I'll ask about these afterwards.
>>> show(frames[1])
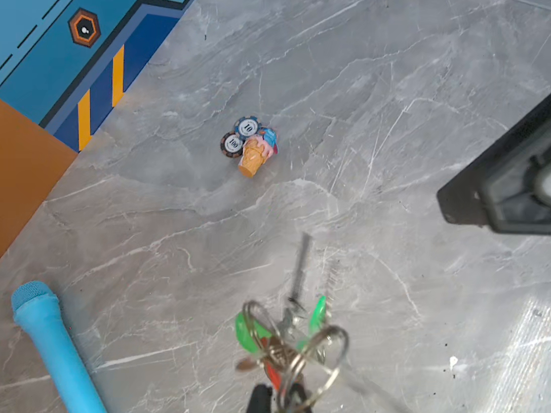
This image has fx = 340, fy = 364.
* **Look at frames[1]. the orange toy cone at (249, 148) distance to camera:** 45 centimeters
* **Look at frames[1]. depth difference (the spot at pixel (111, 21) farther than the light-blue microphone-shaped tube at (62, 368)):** 9 centimeters
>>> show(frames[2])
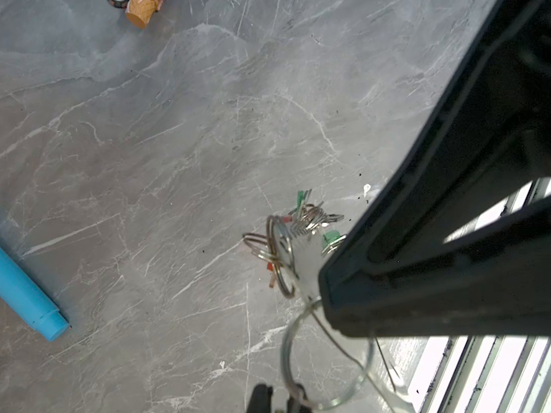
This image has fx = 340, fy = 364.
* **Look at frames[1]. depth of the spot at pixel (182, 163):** 50 centimeters
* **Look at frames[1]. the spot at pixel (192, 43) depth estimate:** 57 centimeters
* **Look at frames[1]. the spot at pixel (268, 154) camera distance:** 46 centimeters
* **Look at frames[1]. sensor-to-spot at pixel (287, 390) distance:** 9 centimeters
